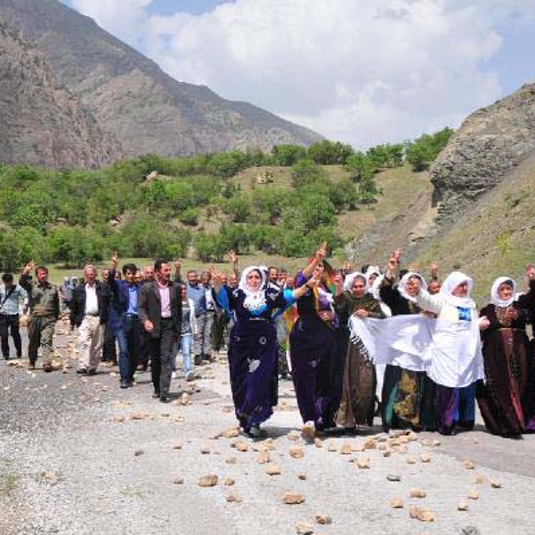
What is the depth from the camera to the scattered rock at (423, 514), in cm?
638.3
